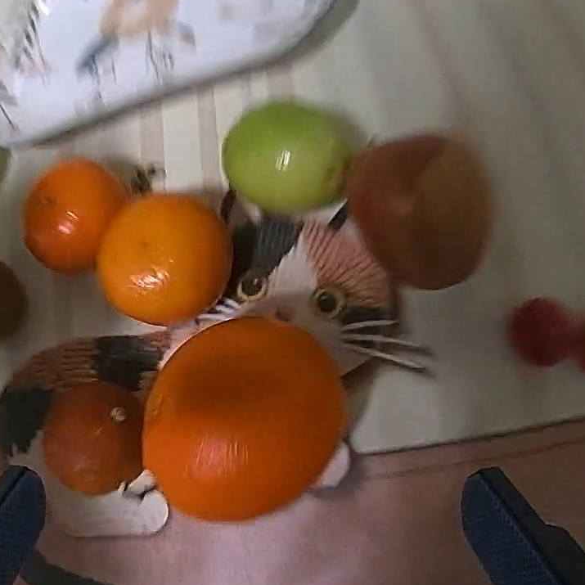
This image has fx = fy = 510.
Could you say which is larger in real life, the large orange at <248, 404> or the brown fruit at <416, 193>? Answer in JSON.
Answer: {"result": "large orange"}
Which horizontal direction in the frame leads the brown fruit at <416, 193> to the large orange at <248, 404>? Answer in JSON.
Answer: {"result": "left"}
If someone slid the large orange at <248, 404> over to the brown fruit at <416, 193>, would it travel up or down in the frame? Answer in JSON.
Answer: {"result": "up"}
